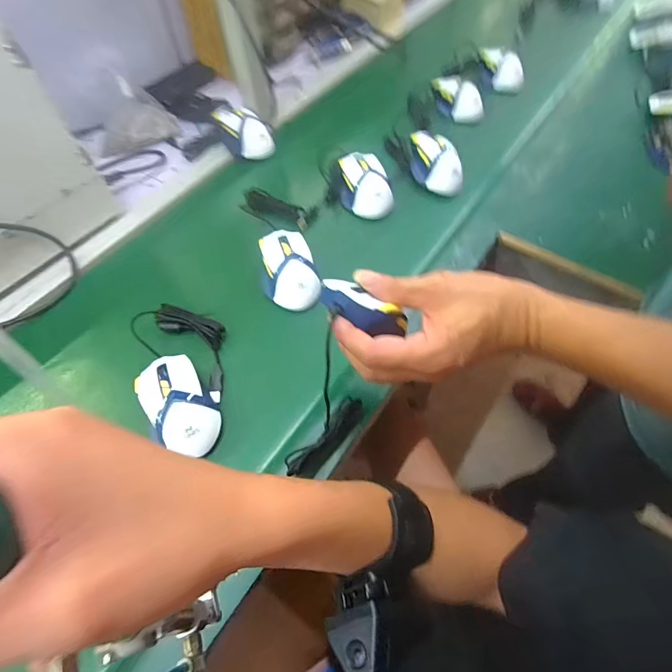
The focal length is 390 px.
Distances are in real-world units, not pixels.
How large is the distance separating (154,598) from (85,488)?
4.2 centimetres

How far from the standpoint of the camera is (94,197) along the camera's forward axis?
1.893 ft

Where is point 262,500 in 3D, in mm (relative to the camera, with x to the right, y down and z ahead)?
(-32, 71, 167)

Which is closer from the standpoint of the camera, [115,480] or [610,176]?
[115,480]

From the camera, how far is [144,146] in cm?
73.6

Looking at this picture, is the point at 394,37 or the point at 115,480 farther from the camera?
the point at 394,37

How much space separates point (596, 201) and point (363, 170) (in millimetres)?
390

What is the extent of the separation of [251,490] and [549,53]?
5.281ft

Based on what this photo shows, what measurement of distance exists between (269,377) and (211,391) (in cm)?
7.0

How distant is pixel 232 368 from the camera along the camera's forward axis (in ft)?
1.535

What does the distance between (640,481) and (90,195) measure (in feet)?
2.732

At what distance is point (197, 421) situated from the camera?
40.3 cm

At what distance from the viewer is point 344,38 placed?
0.936m

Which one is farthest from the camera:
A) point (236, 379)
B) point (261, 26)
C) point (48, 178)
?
point (261, 26)

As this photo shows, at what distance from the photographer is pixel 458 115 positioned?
0.767m

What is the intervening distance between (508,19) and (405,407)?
1128 mm

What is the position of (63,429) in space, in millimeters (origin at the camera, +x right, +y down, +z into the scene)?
(-94, 32, 134)

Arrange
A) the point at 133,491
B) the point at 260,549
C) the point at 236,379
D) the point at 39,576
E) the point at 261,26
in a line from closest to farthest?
the point at 39,576, the point at 133,491, the point at 260,549, the point at 236,379, the point at 261,26

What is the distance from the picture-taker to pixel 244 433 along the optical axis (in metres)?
0.430

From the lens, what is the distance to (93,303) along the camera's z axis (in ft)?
1.909

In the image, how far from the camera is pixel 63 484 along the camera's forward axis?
12.5 cm

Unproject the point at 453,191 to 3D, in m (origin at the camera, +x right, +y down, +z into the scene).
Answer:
(0.192, -0.237, 0.631)

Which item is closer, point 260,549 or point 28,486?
point 28,486
